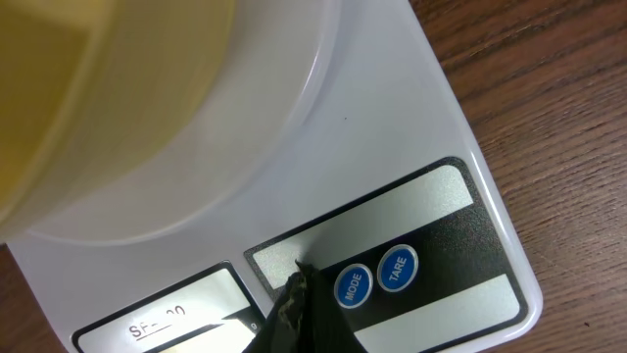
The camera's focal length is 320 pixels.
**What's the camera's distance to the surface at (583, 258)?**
The camera is 0.104 m from the surface at (583, 258).

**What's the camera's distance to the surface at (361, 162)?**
The camera is 0.088 m from the surface at (361, 162).

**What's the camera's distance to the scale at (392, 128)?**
The camera is 0.086 m from the scale at (392, 128).

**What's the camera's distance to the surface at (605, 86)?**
The camera is 0.097 m from the surface at (605, 86).

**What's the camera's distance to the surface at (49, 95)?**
The camera is 0.080 m from the surface at (49, 95).

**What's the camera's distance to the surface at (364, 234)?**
The camera is 0.092 m from the surface at (364, 234).

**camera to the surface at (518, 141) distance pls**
The camera is 0.103 m from the surface at (518, 141).

